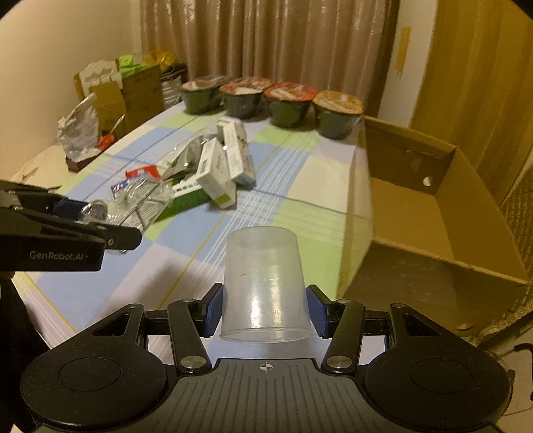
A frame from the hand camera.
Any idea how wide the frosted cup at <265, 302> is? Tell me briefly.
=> Side to side, the width of the frosted cup at <265, 302> is about 4.4 cm.
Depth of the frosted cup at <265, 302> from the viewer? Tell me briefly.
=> From the lens, the frosted cup at <265, 302> is about 12.1 cm away.
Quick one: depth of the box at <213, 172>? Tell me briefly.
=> The depth of the box at <213, 172> is 35.9 cm.
